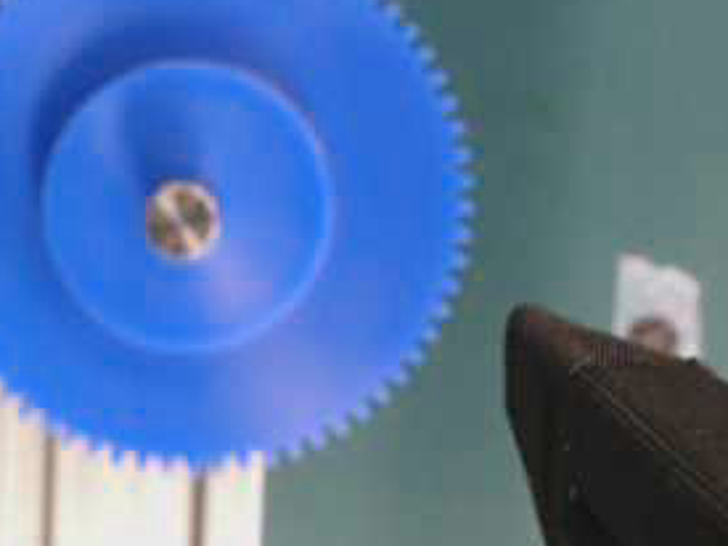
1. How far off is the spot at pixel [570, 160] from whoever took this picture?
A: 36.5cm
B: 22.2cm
A
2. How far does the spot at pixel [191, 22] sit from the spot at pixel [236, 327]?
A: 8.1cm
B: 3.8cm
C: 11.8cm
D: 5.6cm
D
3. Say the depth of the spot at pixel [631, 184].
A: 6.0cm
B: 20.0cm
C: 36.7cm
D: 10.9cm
C
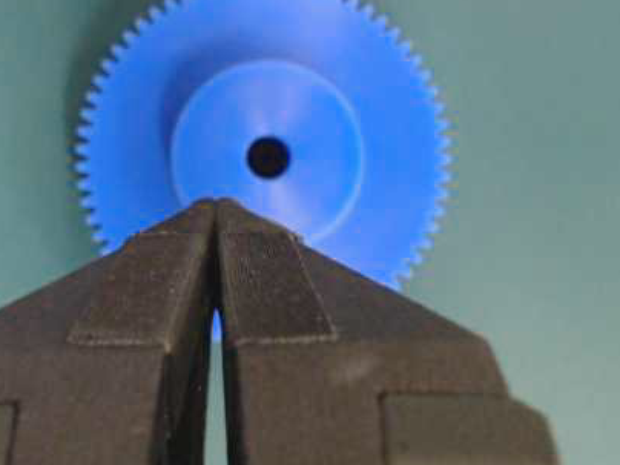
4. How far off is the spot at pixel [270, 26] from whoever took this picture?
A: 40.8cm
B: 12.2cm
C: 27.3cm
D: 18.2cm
C
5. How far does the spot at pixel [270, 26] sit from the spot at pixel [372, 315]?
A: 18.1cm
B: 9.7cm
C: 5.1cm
A
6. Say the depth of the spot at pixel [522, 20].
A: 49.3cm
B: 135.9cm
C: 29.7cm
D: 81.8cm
C
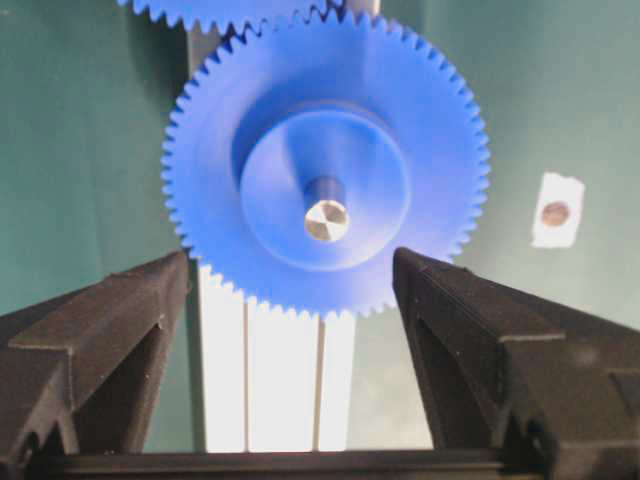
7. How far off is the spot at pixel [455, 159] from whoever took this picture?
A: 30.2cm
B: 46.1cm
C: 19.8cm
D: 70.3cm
C
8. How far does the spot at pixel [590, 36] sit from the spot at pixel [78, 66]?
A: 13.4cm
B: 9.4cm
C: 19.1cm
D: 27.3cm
C
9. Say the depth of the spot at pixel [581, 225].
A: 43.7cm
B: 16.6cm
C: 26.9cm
C
